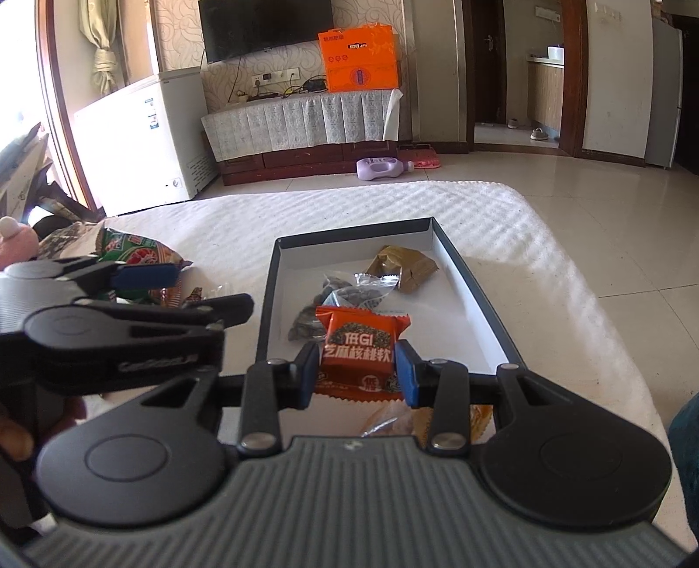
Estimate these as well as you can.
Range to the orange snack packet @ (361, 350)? About 13.8 centimetres
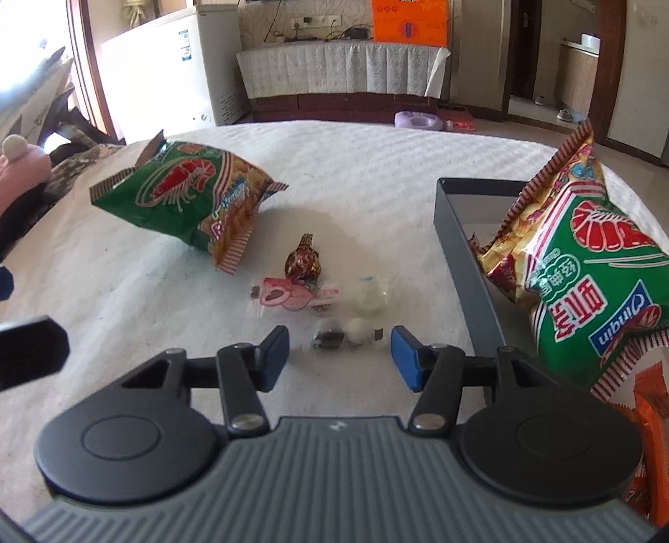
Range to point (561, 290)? About 10.5 centimetres
